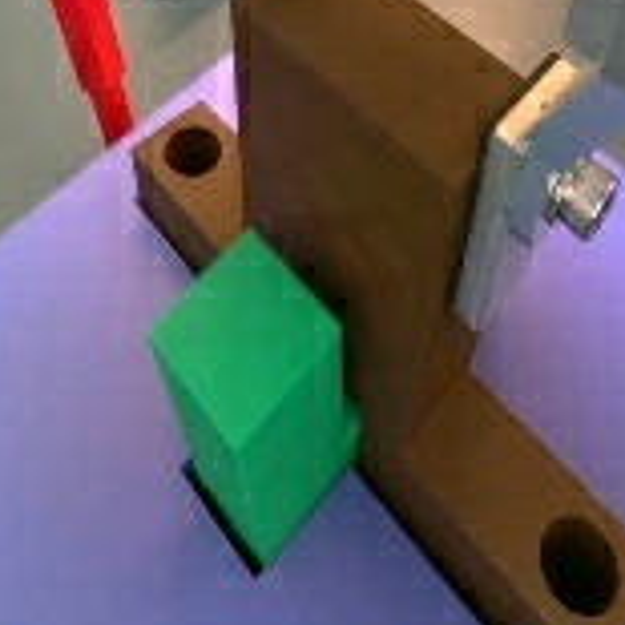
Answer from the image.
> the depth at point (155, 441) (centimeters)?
18.4 cm
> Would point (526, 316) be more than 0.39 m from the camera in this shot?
no
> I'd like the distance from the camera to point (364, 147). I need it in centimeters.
12.9 cm
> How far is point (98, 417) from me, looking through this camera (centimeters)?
18.8 cm
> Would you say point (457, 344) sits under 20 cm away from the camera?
yes
